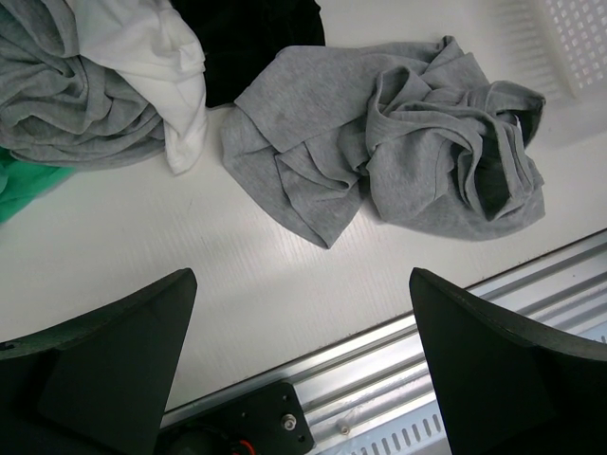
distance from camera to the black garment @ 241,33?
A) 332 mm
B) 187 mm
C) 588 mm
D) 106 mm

A

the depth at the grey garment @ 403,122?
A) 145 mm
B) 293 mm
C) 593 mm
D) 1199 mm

B

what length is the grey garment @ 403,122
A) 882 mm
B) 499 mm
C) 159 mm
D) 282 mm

D

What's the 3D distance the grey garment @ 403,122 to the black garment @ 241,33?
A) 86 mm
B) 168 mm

B

